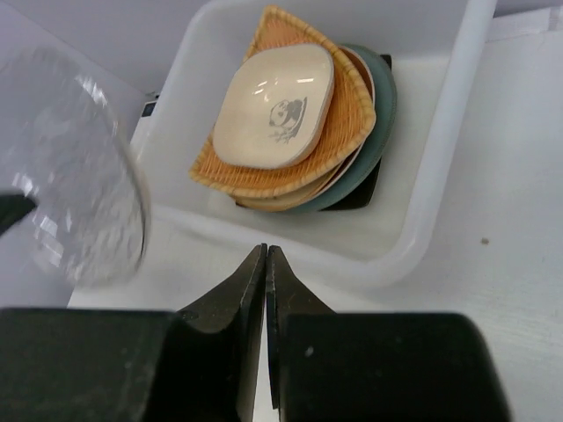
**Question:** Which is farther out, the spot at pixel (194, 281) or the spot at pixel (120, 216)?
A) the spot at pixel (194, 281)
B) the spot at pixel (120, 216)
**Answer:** A

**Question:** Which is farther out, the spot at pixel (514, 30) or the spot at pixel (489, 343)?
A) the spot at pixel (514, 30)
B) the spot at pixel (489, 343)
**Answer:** A

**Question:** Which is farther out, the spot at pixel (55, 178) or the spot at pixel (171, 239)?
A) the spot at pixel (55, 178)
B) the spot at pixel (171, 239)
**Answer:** B

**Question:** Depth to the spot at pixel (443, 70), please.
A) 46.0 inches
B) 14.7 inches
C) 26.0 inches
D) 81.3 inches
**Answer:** B

